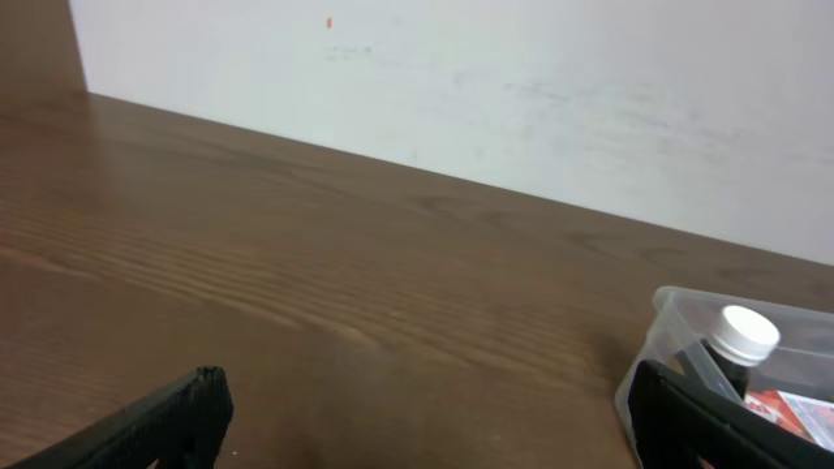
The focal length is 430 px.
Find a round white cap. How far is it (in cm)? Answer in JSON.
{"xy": [743, 338], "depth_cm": 23.3}
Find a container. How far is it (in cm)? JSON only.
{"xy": [798, 369], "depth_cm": 32.6}
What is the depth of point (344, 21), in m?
0.534
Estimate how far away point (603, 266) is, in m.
0.494
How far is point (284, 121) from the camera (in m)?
0.614
